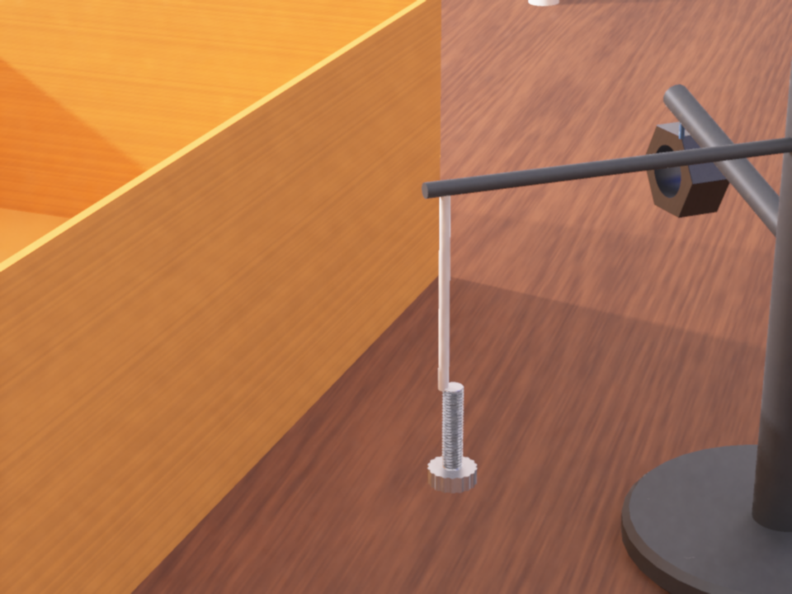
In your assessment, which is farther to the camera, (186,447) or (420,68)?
(420,68)

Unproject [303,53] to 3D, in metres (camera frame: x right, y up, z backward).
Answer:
(-0.054, 0.141, -1.016)

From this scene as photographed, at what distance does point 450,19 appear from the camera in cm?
159.6

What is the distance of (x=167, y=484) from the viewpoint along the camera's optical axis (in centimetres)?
74.4

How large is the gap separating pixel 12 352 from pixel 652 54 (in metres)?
0.963

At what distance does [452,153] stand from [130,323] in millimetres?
582

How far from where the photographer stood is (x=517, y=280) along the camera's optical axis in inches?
40.64

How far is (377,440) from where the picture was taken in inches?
33.47

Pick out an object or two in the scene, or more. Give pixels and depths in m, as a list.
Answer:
- bolt [452,462]: 0.676 m

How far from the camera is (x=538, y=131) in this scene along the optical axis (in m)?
1.293

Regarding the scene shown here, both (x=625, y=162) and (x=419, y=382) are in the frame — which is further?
(x=419, y=382)

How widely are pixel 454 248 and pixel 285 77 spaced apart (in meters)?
0.150

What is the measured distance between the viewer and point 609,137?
4.199ft

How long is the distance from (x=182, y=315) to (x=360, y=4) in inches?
12.47

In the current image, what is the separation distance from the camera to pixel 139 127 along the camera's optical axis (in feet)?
3.532

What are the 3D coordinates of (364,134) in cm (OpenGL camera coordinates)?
(-1.6, 8.3, -89.8)

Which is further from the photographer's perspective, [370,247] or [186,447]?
[370,247]

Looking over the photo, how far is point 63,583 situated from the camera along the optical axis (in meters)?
0.674
